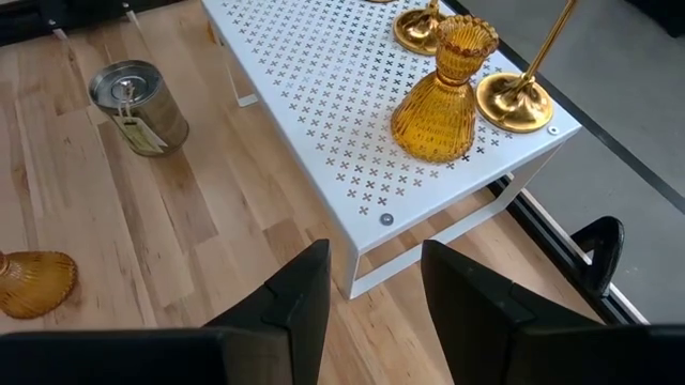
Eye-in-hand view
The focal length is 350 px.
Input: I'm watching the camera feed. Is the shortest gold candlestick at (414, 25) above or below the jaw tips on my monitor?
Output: above
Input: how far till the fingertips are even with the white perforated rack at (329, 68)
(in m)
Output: 0.243 m
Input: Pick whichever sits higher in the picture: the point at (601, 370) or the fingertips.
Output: the fingertips
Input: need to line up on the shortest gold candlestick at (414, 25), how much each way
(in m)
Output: right by 0.051 m; up by 0.091 m
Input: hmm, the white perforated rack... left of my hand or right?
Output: left
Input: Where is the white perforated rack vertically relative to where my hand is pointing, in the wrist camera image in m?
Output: up by 0.051 m
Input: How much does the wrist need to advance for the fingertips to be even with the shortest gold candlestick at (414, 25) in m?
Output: 0.279 m
